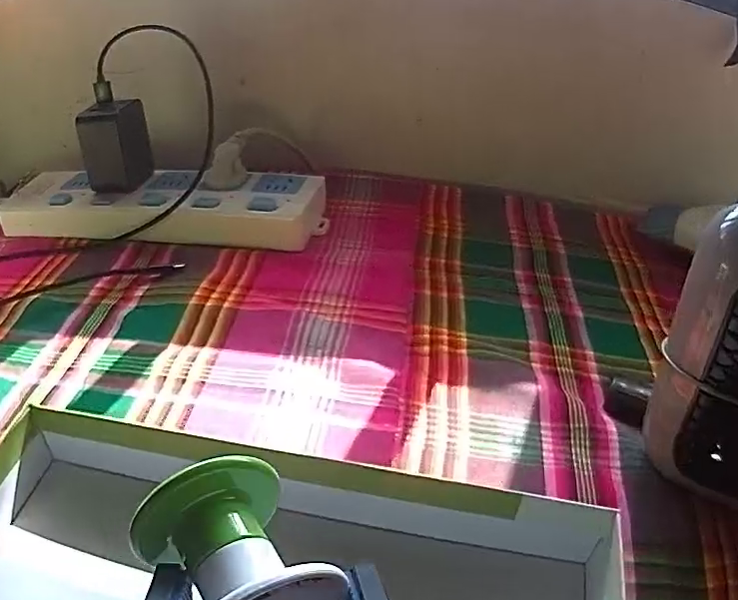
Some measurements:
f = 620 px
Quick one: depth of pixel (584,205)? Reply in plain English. The distance from the camera to pixel (584,205) comes out to 50.0 centimeters.
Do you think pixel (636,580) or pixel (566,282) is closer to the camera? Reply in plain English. For pixel (636,580) versus pixel (566,282), closer to the camera is pixel (636,580).
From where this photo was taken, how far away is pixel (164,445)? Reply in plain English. The estimated depth of pixel (164,445) from the camera is 22.6 centimeters.
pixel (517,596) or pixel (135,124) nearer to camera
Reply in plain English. Between pixel (517,596) and pixel (135,124), the one closer to the camera is pixel (517,596).
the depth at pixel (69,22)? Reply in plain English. Looking through the camera, pixel (69,22) is about 46.5 centimeters away.
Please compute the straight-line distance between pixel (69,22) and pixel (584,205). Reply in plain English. Pixel (69,22) and pixel (584,205) are 46.8 centimeters apart.
